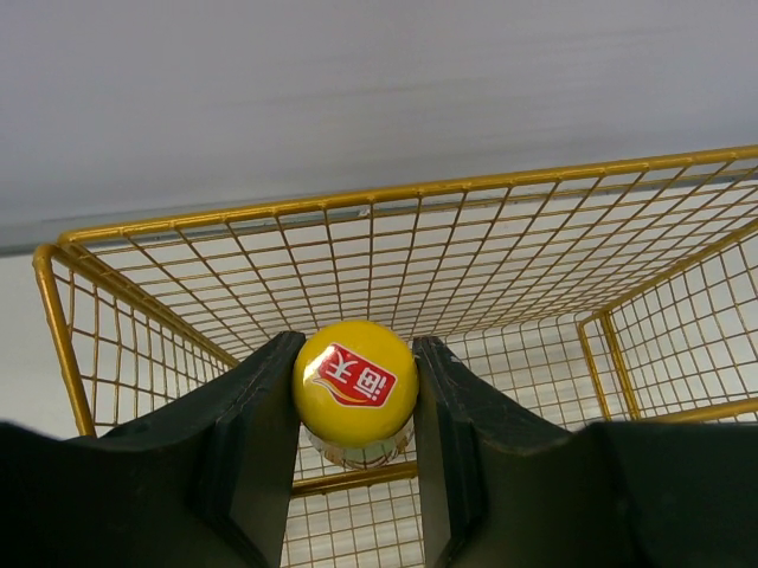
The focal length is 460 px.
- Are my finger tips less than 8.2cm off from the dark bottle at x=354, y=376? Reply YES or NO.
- YES
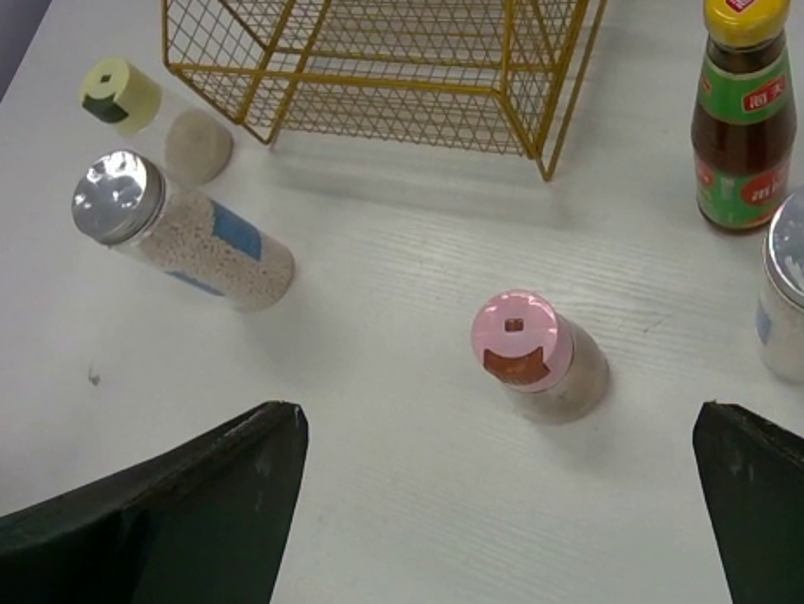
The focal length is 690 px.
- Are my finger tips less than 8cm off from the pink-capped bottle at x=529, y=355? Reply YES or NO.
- NO
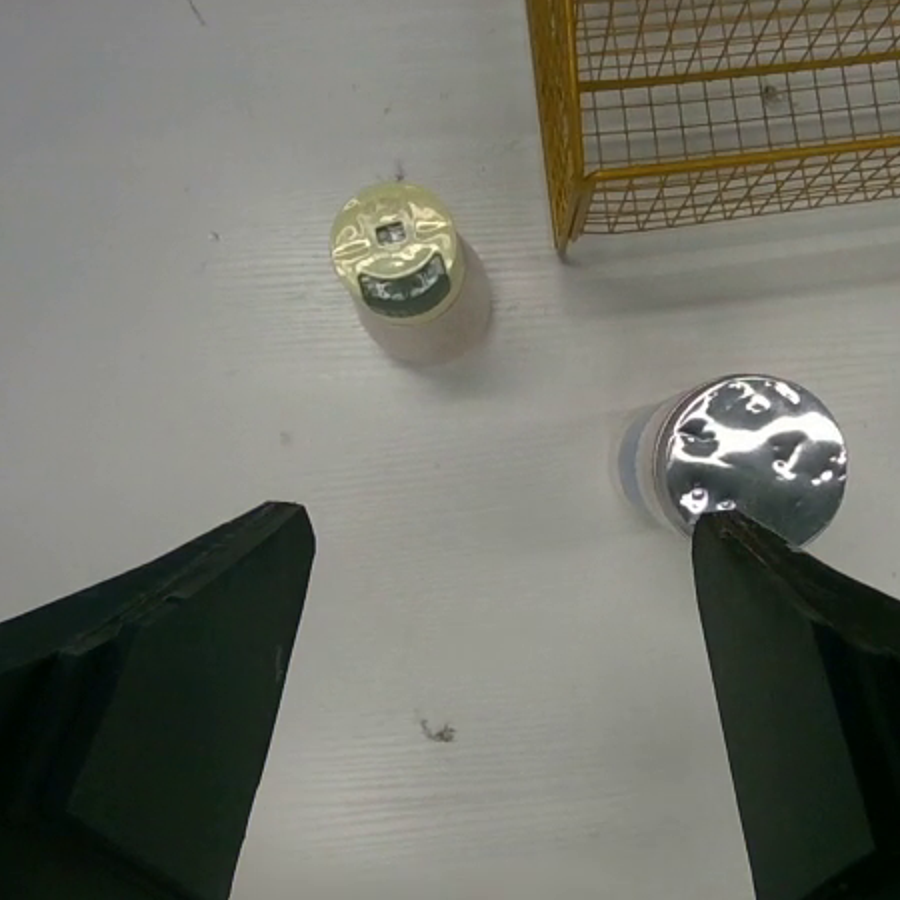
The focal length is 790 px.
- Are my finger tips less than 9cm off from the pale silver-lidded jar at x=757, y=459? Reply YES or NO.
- NO
